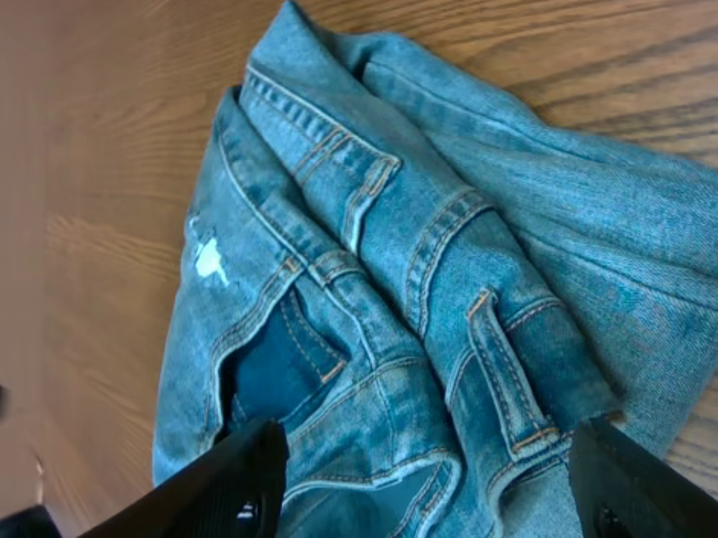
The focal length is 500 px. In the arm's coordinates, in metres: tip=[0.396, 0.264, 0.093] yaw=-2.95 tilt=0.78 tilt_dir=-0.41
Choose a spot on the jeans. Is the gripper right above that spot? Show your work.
Jeans: pixel (459, 288)
Spot straight below the gripper: (525, 396)
Error right in the picture ≈ -0.030 m
Error up in the picture ≈ 0.025 m
Picture right, in the arm's axes = (cos(yaw), sin(yaw)) = (cos(-2.95), sin(-2.95)) = (-0.982, -0.190)
Picture up, in the arm's axes = (-sin(yaw), cos(yaw)) = (0.190, -0.982)
Move = error right × picture right + error up × picture up = -0.030 × (-0.982, -0.190) + 0.025 × (0.190, -0.982) = (0.034, -0.019) m
Goal = tip + move = (0.396, 0.264) + (0.034, -0.019) = (0.430, 0.245) m
Length of the move = √(0.034² + (-0.019)²) = 0.039 m
Lined up (within 0.02 m)? 0.039 ≥ 0.02, so no
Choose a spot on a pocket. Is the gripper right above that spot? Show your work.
Pocket: pixel (281, 371)
Spot straight below the gripper: (525, 396)
Error right in the picture ≈ -0.109 m
Error up in the picture ≈ -0.011 m, ignoring height (the point only appears above the landing spot because of the viewpoint)
Picture right, in the arm's axes = (cos(yaw), sin(yaw)) = (cos(-2.95), sin(-2.95)) = (-0.982, -0.190)
Picture up, in the arm's axes = (-sin(yaw), cos(yaw)) = (0.190, -0.982)
Move = error right × picture right + error up × picture up = -0.109 × (-0.982, -0.190) + (-0.011) × (0.190, -0.982) = (0.105, 0.032) m
Goal = tip + move = (0.396, 0.264) + (0.105, 0.032) = (0.501, 0.296) m
Length of the move = √(0.105² + 0.032²) = 0.110 m
Lined up (within 0.02 m)? 0.110 ≥ 0.02, so no
